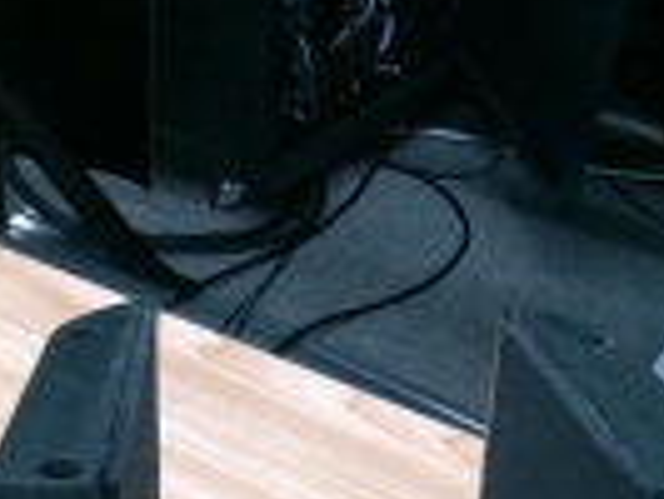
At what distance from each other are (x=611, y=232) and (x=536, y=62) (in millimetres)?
309

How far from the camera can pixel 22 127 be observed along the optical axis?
145.6cm

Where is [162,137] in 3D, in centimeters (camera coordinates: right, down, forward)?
(-24.9, -16.1, 158.9)

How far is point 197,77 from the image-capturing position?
1.541 m

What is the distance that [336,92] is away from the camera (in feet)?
6.004

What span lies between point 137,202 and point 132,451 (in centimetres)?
172.5

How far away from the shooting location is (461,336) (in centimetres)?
154.3

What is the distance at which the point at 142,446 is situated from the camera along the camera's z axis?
8.6cm

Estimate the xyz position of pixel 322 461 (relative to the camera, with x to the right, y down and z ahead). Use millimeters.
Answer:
(-5, 86, 437)

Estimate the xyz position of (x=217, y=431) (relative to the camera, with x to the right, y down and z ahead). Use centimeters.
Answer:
(-4.8, 7.7, 44.8)

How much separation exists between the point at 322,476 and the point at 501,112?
1.486m

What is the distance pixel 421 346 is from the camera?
151.5 cm

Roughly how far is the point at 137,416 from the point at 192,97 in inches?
59.00

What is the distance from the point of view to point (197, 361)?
0.487m

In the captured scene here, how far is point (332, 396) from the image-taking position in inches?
18.51

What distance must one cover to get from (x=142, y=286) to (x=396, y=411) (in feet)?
3.757

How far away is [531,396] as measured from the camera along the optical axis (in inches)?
3.72

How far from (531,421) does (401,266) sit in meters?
1.589
